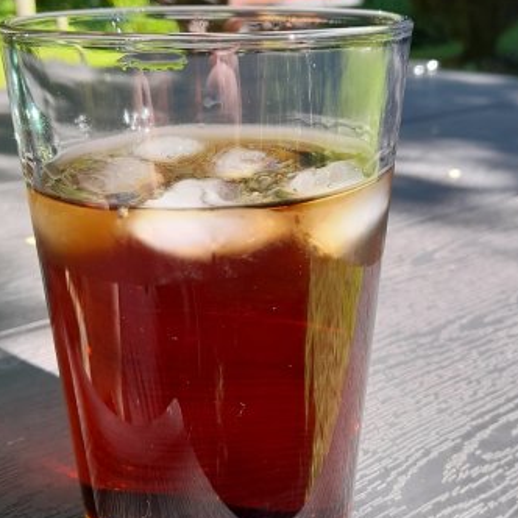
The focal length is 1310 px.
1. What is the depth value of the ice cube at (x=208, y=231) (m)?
0.271 metres
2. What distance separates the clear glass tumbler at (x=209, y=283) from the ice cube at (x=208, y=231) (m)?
0.011 metres
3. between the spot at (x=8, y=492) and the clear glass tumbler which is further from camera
The spot at (x=8, y=492)
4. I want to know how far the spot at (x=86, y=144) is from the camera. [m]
0.289 metres
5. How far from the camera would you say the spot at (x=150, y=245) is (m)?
0.271 metres
